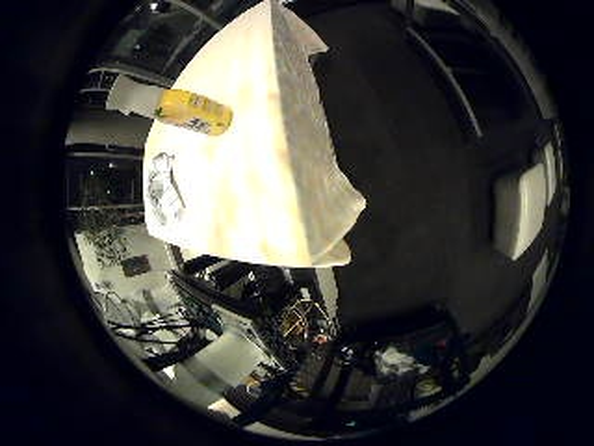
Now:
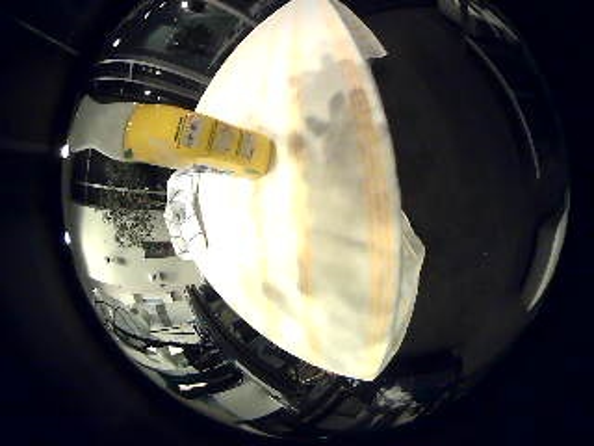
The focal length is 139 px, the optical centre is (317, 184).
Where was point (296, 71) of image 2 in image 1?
[243, 72]
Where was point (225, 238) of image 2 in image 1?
[199, 185]
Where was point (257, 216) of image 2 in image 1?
[222, 153]
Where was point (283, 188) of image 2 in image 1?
[236, 130]
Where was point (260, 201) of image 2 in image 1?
[224, 143]
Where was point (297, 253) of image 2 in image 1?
[243, 159]
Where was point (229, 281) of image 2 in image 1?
[202, 222]
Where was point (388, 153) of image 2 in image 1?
[278, 101]
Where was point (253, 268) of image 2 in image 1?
[219, 190]
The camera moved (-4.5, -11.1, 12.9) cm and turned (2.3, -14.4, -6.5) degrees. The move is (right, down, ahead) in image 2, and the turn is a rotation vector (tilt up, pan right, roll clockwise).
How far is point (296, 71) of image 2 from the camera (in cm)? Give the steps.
Same point in image 1: (243, 72)
Lens distortion: too large to triangulate
Depth ≈ 15.4 cm
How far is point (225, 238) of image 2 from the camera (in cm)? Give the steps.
Same point in image 1: (199, 185)
Lens distortion: too large to triangulate
Depth ≈ 21.2 cm
